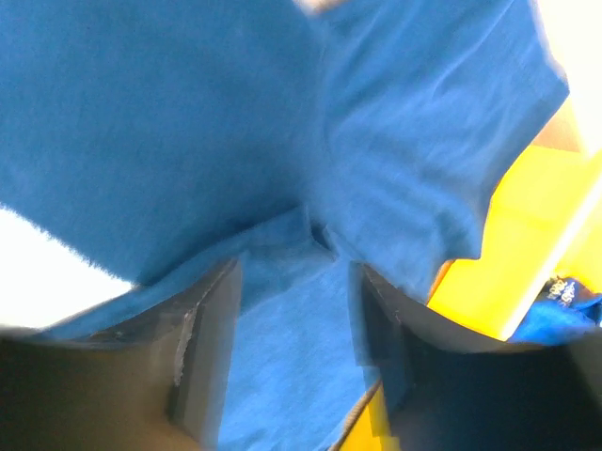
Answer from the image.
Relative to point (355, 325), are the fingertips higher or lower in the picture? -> Higher.
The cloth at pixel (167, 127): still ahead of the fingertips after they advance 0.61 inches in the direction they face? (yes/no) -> Yes.
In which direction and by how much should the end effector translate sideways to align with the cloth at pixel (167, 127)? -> 0.048 metres left.
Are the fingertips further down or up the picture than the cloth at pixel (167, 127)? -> Down.
